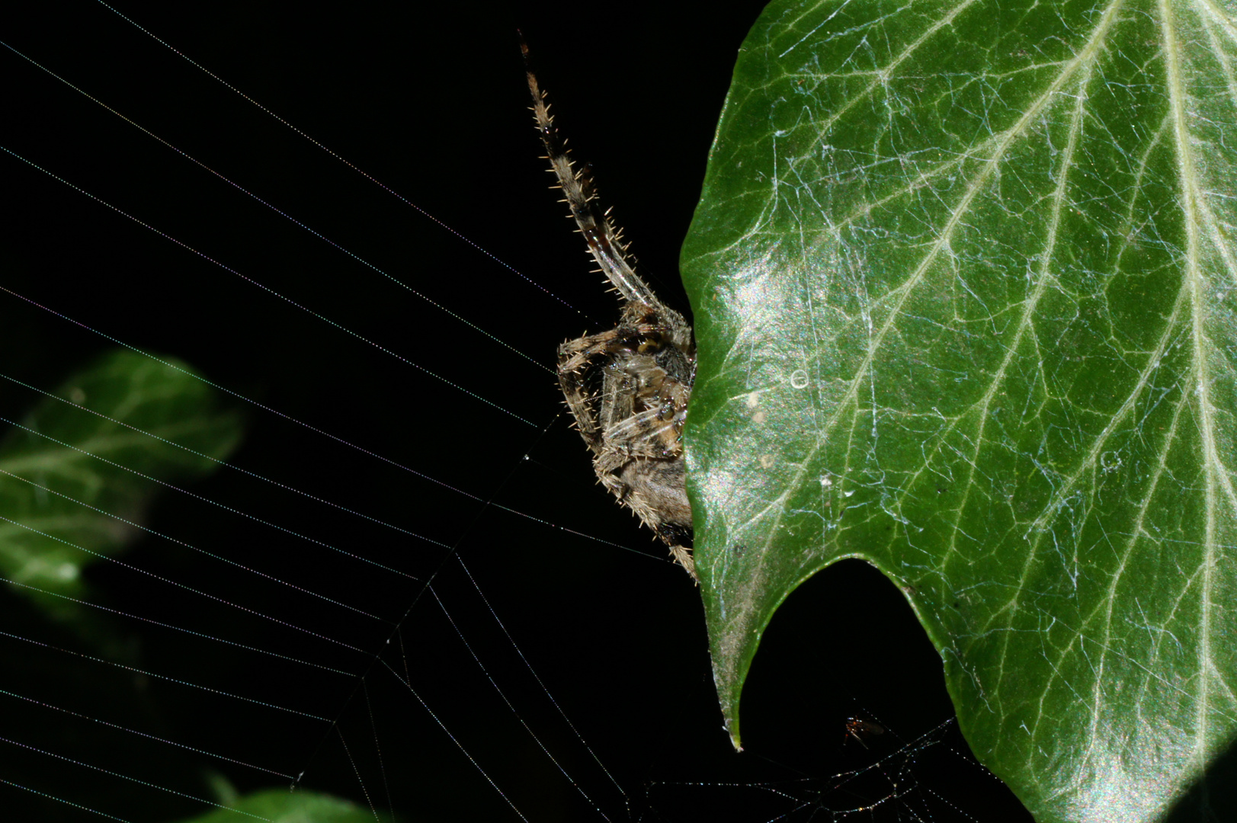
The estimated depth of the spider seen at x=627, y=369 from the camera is 0.048 meters.
